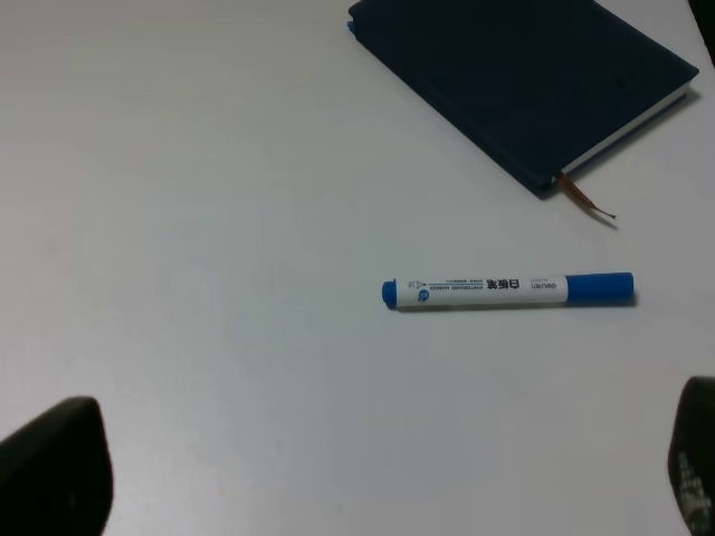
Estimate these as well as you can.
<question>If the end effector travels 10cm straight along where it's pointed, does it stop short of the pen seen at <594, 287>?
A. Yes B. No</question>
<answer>A. Yes</answer>
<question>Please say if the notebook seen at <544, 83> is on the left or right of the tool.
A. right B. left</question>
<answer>A. right</answer>
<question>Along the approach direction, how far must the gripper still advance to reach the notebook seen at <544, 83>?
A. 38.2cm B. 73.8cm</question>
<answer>A. 38.2cm</answer>
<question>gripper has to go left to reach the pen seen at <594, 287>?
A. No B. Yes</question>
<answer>A. No</answer>
